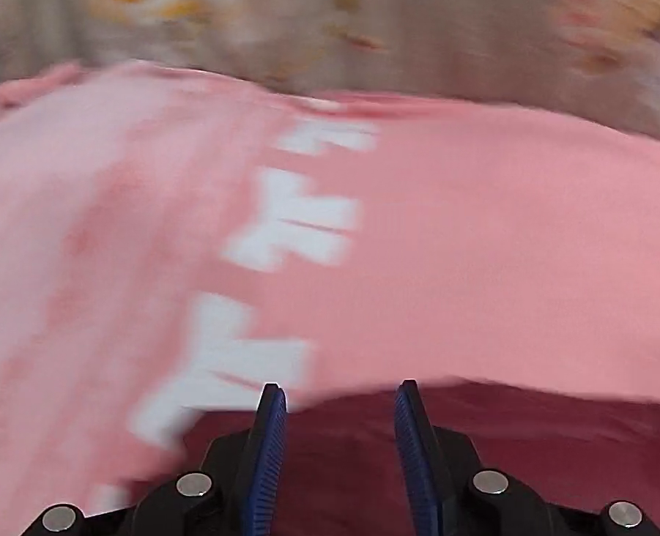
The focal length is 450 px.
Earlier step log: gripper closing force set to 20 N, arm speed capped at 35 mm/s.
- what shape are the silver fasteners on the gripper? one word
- Round
- whats closer to the camera the point at x=539, y=511 or the point at x=483, y=249
- From the camera's viewpoint, the closer of the point at x=539, y=511 and the point at x=483, y=249 is the point at x=539, y=511.
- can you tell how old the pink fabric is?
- No, the photo doesn't show how old the pink fabric is.
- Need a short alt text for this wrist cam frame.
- A two-fingered gripper hovers over pink and dark red fabric with white printed shapes.
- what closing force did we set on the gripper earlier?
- The gripper closing force was set to 20 N.
